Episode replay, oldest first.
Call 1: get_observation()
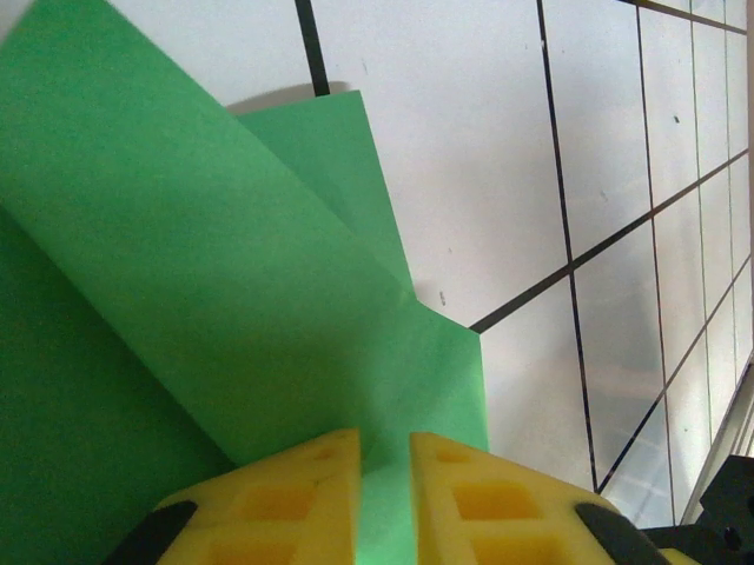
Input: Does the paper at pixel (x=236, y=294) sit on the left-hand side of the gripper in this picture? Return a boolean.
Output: True
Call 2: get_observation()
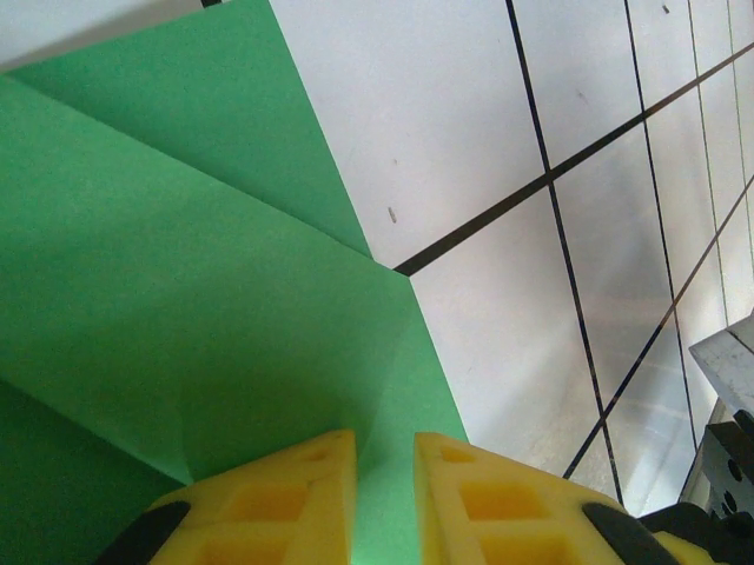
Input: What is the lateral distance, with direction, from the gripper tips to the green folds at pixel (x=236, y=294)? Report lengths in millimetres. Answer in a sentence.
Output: The left-right offset of the green folds at pixel (x=236, y=294) with respect to the end effector is 25mm left.
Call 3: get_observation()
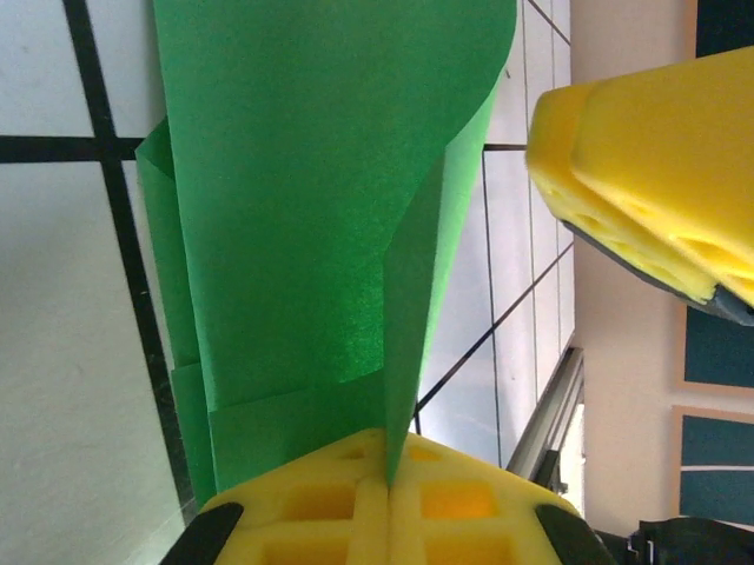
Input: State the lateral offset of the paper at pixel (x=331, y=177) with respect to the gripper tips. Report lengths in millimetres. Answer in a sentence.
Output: The sideways correction needed to align the end effector with the paper at pixel (x=331, y=177) is 10mm left.
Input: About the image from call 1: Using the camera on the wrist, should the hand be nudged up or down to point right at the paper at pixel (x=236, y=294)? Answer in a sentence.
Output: In the gripper's camera frame, the direction toward the paper at pixel (x=236, y=294) is up.
